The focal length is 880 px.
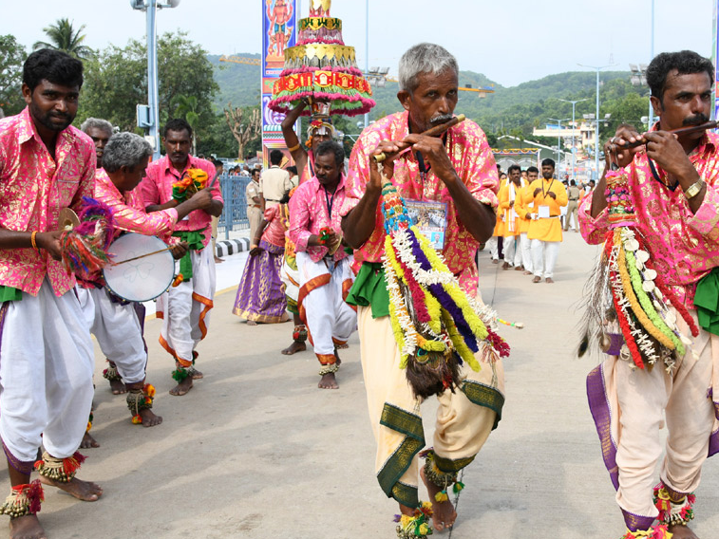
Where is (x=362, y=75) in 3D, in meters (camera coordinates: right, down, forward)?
(0.04, -2.28, 10.44)

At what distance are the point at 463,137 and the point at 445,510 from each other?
5.75 feet

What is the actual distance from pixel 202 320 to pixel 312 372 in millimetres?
1081

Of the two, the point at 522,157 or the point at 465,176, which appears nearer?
the point at 465,176

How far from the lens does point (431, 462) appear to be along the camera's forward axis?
13.1 ft

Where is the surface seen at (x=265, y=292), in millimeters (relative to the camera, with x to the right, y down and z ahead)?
(-1087, 273, 10278)

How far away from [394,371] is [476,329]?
15.2 inches

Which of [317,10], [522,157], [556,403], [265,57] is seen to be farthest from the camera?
[522,157]

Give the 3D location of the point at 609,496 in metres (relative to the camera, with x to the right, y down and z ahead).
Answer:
(1.31, 1.19, 4.53)

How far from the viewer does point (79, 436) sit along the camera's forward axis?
463 cm

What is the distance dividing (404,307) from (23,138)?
2.01 meters

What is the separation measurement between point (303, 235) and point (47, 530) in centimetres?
376

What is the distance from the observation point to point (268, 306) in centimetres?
1039

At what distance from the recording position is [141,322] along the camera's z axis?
6569mm

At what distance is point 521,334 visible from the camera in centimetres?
966

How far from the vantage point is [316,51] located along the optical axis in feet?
34.0

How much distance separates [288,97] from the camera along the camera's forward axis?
10447 millimetres

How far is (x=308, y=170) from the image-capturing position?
8.72m

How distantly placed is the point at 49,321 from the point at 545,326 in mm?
6960

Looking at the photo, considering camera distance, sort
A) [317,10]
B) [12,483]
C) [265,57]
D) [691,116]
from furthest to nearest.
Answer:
[265,57] > [317,10] > [12,483] > [691,116]

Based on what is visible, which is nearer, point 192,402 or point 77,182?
point 77,182

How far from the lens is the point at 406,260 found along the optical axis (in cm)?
356

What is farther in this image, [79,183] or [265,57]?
[265,57]
